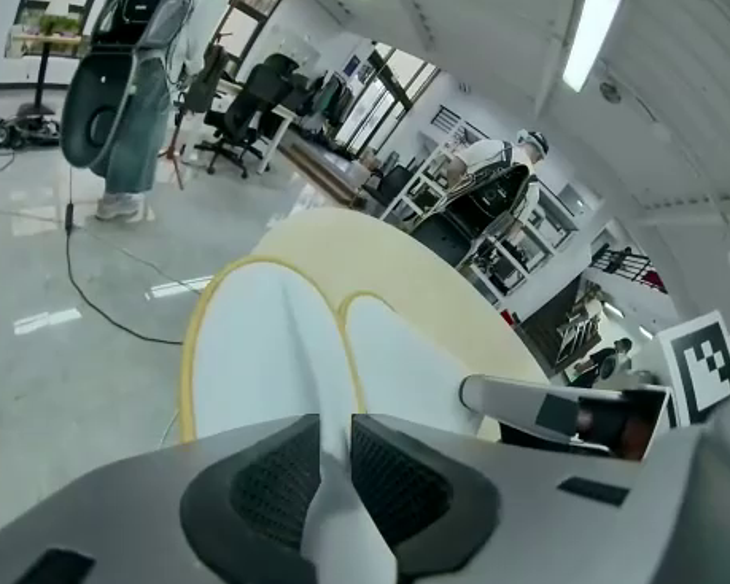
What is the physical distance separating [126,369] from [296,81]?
3.042 metres

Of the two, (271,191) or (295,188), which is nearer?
(271,191)

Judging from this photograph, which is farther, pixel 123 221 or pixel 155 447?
pixel 123 221

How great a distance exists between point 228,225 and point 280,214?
0.656 metres

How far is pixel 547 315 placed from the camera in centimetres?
503.4

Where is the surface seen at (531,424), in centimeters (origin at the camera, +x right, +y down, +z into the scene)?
(10.8, 8.2, 12.8)

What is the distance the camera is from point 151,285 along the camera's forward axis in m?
0.792

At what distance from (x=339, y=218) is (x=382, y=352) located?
0.310 m

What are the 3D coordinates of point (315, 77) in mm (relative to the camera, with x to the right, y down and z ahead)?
(-839, -4217, 3732)

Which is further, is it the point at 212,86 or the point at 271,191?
the point at 271,191

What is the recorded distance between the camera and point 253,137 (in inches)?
72.10

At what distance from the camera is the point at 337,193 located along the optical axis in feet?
11.370

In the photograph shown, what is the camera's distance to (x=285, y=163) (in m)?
3.317

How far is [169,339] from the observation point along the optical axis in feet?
2.338

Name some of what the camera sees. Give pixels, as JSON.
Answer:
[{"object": "white fabric", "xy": [252, 355]}]

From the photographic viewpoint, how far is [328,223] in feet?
1.237

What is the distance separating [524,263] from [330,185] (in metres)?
2.928

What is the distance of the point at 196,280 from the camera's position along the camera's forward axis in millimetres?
970
